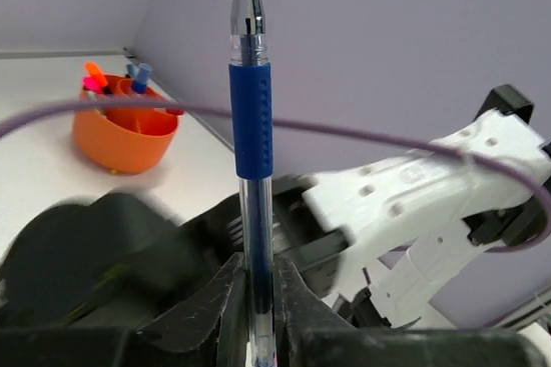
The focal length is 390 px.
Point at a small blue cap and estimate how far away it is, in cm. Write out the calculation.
Location: (139, 83)
Edges: (136, 92), (146, 64)
Apparent span = √((146 − 136)² + (92 − 64)²) = 30 px
Actual span ≈ 4.4 cm
Depth = focal length × actual span ÷ apparent span = 390 × 4.4 ÷ 30 = 57.2 cm
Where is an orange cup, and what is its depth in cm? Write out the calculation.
Location: (121, 149)
Edges: (74, 135), (167, 146)
Apparent span = √((167 − 74)² + (146 − 135)²) = 94 px
Actual span ≈ 13.5 cm
Depth = focal length × actual span ÷ apparent span = 390 × 13.5 ÷ 94 = 56.0 cm
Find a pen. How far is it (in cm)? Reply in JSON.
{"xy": [248, 61], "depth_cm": 9.3}
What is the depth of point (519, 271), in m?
0.755
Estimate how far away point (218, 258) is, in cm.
23.3
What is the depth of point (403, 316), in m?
0.486
